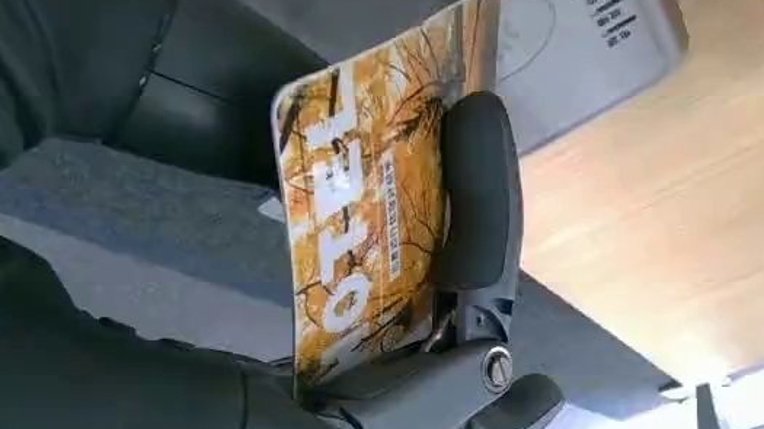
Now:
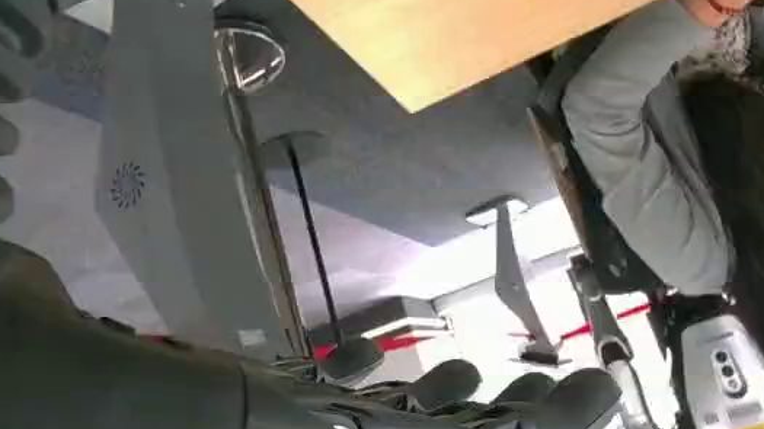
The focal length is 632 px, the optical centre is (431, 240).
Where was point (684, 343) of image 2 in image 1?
out of view
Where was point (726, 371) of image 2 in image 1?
out of view
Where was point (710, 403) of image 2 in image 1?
out of view
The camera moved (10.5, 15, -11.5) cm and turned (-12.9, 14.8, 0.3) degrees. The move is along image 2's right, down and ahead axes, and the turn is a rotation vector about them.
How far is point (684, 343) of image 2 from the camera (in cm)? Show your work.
In image 1: out of view, so can't triangulate
Depth by eye: about 180.1 cm
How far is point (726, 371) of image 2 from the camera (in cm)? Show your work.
In image 1: out of view, so can't triangulate
Depth by eye: about 171.5 cm
